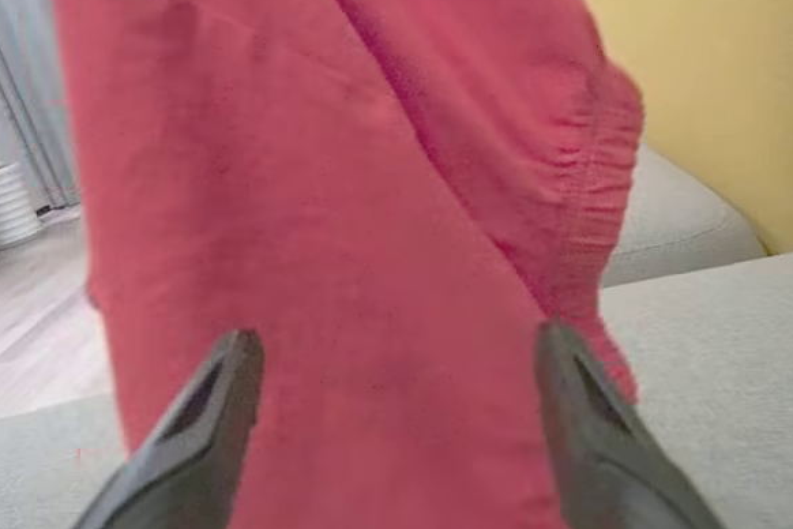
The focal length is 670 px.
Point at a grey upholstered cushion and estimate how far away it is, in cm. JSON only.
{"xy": [686, 229], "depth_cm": 62.6}
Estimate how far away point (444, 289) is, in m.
0.171
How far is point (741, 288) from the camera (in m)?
0.406
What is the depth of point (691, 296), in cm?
41.0
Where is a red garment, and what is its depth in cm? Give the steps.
Pixel: (359, 107)
Edges: (89, 231), (637, 94)
Size in the image = sqrt((637 - 89)**2 + (231 - 94)**2) = 565 px
Real size ~ 14.7 cm
Depth = focal length * real size / size in the image = 670 * 14.7 / 565 = 17.4 cm
